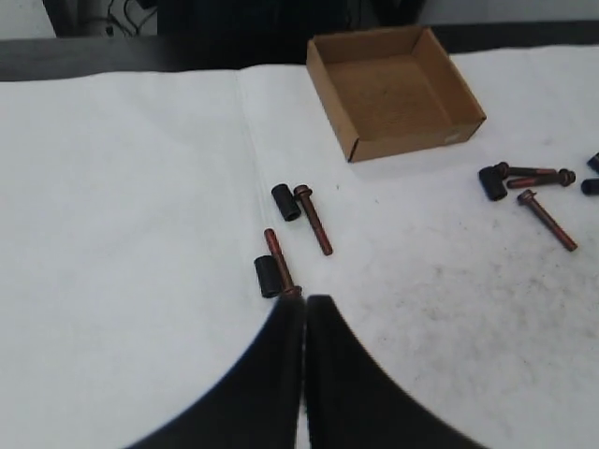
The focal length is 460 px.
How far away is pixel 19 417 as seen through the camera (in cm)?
32.8

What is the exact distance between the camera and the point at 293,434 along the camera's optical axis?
6.0cm

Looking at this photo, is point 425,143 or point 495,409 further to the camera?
point 425,143

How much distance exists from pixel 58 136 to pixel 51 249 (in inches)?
4.71

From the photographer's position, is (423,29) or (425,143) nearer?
(425,143)

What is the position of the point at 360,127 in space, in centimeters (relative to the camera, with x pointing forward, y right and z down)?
(50.7, 6.6, -8.4)

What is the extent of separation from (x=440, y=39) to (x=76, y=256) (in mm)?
499

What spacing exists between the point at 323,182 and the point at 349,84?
143 mm

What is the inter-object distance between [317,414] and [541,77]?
62.8cm

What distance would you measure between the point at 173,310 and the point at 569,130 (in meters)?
0.489

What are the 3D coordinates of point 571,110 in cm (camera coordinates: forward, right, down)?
(57.0, 33.1, -11.4)

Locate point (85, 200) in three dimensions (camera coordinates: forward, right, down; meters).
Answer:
(0.418, -0.193, -0.003)

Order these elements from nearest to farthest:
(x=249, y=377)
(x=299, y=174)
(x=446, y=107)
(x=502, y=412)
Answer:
(x=249, y=377), (x=502, y=412), (x=299, y=174), (x=446, y=107)

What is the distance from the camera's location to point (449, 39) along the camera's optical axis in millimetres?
606

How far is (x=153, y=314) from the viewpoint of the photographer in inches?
14.81

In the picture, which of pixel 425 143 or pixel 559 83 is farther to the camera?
pixel 559 83

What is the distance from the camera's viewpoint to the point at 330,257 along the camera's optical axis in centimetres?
42.4

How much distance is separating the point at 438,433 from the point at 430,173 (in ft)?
1.477

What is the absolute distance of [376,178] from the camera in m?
0.477

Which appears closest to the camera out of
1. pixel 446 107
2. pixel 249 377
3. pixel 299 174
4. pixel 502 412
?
pixel 249 377

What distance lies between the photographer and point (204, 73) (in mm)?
515

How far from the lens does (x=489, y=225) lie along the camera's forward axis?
0.467 m

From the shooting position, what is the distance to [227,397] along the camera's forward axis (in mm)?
71
